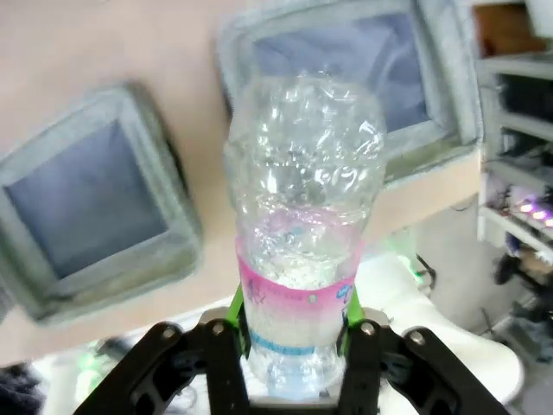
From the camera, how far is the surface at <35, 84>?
0.277 metres.
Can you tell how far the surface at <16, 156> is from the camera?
0.293 metres.
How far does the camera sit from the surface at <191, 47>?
0.310 metres.
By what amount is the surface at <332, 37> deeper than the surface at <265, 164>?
0.241 metres.
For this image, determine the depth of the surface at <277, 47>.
0.324 metres.
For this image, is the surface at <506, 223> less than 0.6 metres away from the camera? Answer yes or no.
No.
